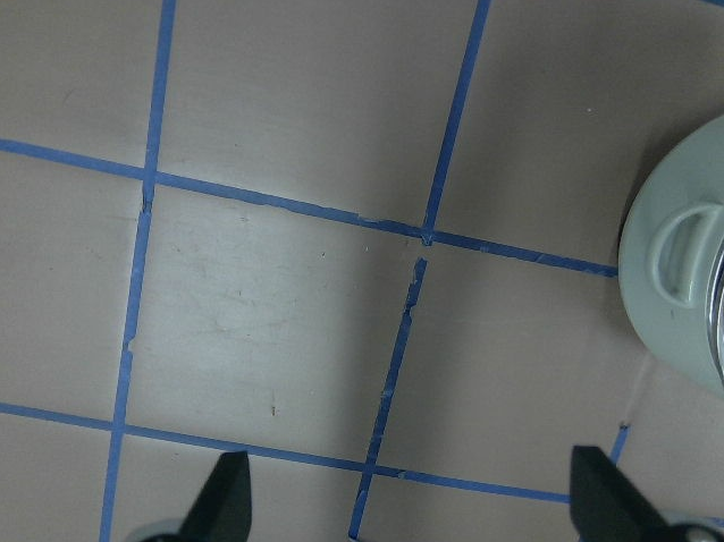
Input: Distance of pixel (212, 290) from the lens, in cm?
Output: Its depth is about 46.2 cm.
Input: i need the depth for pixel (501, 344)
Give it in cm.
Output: It's 48.6 cm away.
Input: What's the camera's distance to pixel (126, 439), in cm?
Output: 49.3 cm.
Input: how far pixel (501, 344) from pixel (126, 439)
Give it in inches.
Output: Straight line: 14.2 in.
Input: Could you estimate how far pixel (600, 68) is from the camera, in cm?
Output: Estimated at 43.2 cm.
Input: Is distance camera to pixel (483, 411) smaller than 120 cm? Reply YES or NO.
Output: YES
